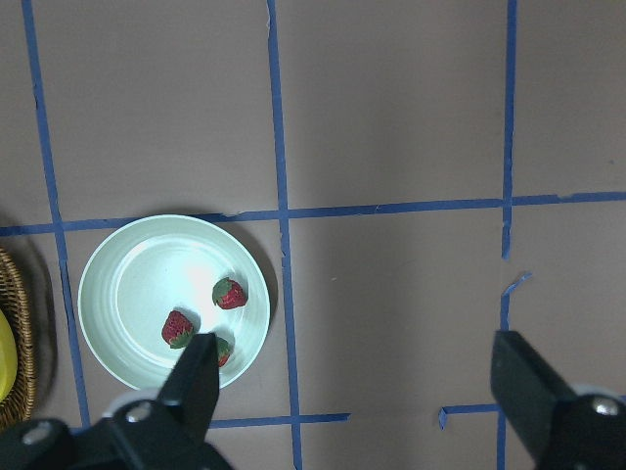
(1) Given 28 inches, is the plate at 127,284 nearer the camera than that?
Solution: yes
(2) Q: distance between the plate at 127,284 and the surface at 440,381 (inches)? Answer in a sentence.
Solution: The segment joining the plate at 127,284 and the surface at 440,381 has a length of 14.2 inches.
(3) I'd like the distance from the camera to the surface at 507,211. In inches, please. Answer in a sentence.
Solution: The surface at 507,211 sits 19.2 inches from the camera.
